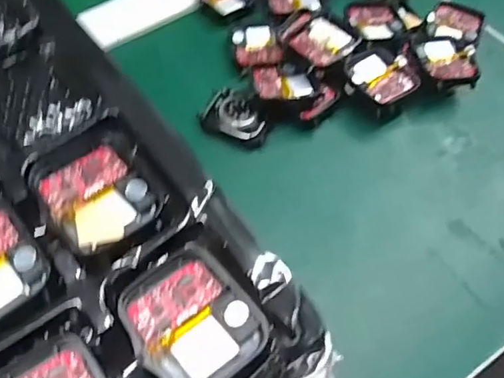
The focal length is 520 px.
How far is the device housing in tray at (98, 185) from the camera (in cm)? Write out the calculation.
Endpoints: (71, 139), (138, 239)
Real size ≈ 4.3 cm
Size in the image = √((138 − 71)² + (239 − 139)²) = 120 px
Depth = focal length × real size / size in the image = 520 × 4.3 / 120 = 18.6 cm
